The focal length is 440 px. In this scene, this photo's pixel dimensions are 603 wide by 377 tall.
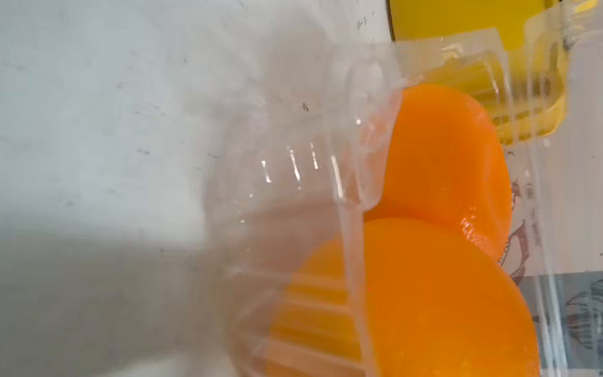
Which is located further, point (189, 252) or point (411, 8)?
point (411, 8)

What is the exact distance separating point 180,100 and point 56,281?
5.1cm

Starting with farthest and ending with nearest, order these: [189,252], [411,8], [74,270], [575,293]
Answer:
[575,293], [411,8], [189,252], [74,270]

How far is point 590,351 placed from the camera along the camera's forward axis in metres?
0.38

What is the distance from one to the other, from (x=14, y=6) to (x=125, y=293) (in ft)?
0.18

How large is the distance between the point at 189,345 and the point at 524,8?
0.29 m

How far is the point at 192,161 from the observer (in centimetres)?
12.3

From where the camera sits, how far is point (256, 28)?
0.527 feet

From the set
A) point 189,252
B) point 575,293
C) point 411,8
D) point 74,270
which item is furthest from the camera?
point 575,293

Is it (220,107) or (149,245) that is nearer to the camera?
(149,245)

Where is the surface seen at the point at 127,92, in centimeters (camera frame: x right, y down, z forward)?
(-3.7, -2.0, 10.6)

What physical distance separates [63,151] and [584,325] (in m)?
0.45

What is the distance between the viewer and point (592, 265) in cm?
39.4

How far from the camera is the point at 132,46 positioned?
0.358 ft

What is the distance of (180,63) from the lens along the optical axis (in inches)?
4.84

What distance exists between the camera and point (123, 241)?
10.2 cm

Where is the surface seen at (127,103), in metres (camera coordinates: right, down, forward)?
(-0.037, -0.018, 0.106)

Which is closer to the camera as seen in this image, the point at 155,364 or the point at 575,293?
the point at 155,364

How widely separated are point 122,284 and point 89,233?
0.042ft

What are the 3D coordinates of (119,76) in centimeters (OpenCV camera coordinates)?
(-3.8, -2.3, 10.5)

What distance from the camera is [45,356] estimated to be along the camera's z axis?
3.40 inches

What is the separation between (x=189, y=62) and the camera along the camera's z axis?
0.13m

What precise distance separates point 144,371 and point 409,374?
0.06 metres
